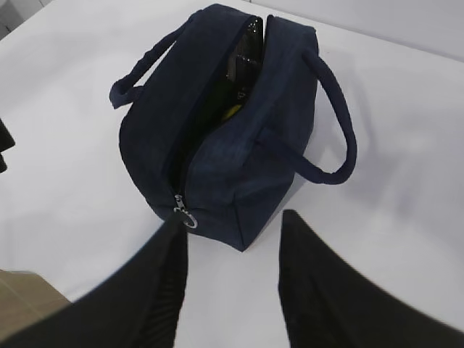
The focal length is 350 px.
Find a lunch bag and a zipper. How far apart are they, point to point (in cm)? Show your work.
Lunch bag: pixel (216, 128), depth ≈ 31.5 cm
Zipper: pixel (177, 188), depth ≈ 33.6 cm
Difference across the image ≈ 6.6 cm
Depth difference = 33.6 - 31.5 = 2.1 cm
Straight-line distance = √(difference across the image² + depth difference²) = √(6.6² + 2.1²) = 6.9 cm
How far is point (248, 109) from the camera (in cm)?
31.0
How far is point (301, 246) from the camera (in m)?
0.092
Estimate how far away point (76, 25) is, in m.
0.735
